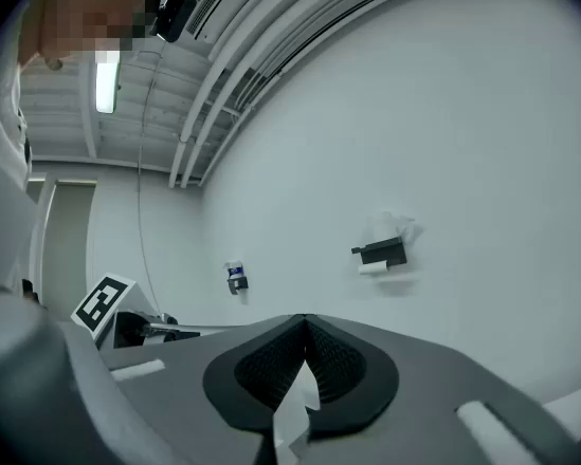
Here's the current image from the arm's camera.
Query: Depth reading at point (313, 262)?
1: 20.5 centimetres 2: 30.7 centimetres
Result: 2
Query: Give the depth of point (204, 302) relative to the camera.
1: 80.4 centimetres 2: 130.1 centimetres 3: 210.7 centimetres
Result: 1
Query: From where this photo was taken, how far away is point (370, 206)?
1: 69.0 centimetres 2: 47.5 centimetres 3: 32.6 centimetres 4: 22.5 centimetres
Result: 4
